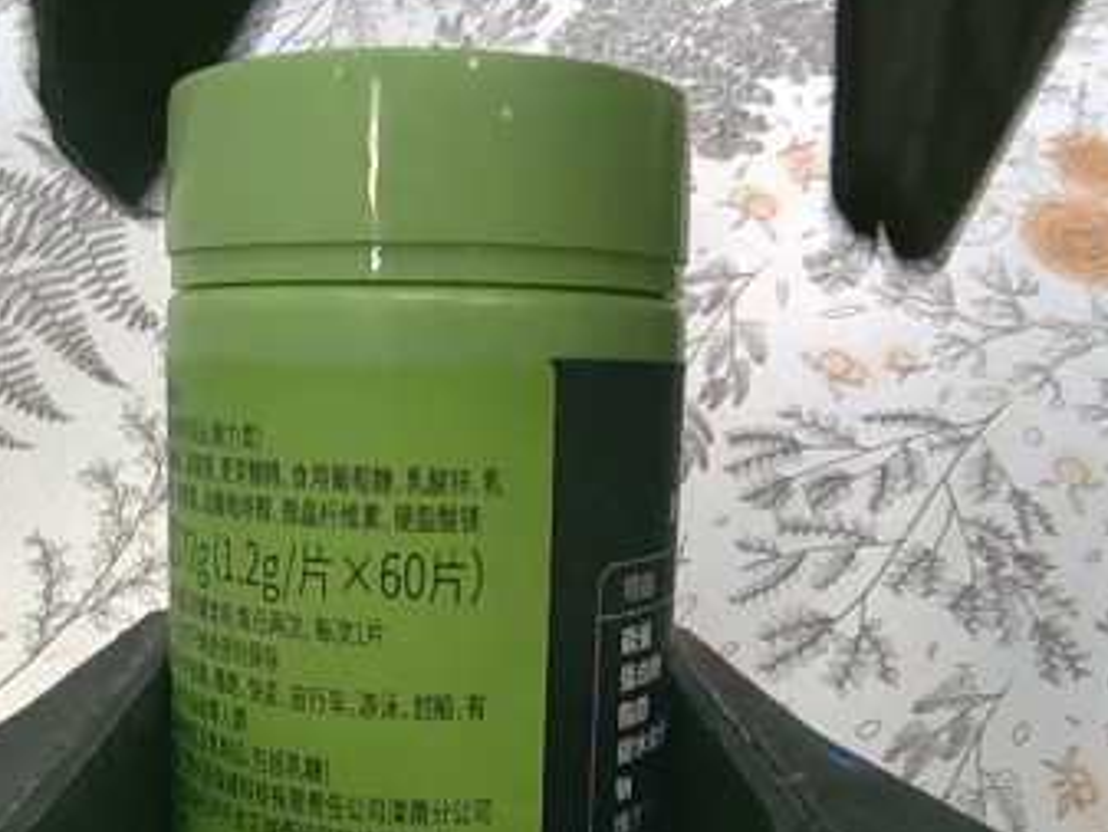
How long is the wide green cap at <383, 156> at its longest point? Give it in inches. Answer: Looks like 1.7 inches.
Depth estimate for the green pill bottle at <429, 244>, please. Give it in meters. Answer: Somewhere near 0.100 meters.
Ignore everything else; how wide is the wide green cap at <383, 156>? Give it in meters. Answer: 0.017 meters wide.
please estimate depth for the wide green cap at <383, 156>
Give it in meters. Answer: Depth: 0.100 meters.
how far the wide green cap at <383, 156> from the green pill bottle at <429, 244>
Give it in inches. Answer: About 0.3 inches apart.
